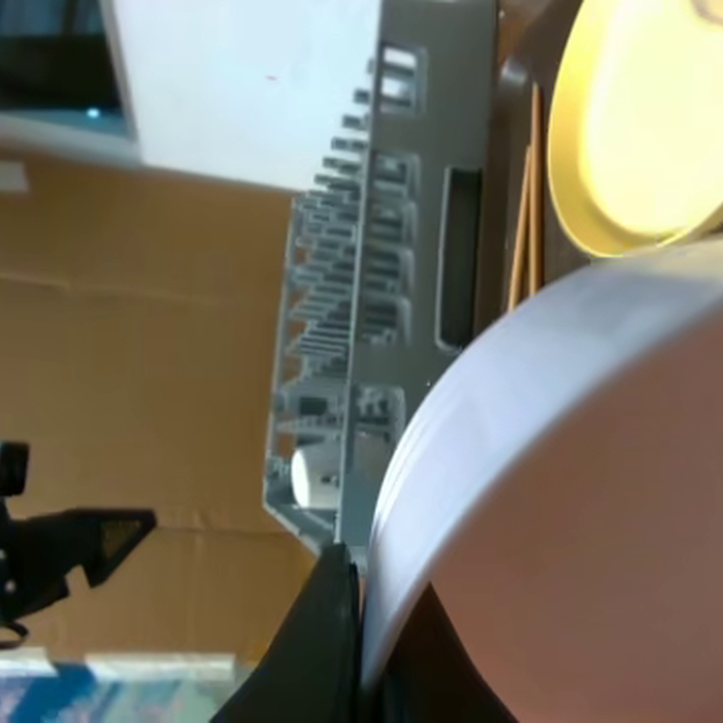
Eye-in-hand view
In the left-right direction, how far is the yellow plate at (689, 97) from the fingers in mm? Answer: right by 148
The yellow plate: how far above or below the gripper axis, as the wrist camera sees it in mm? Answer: up by 57
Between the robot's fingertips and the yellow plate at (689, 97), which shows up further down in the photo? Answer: the robot's fingertips
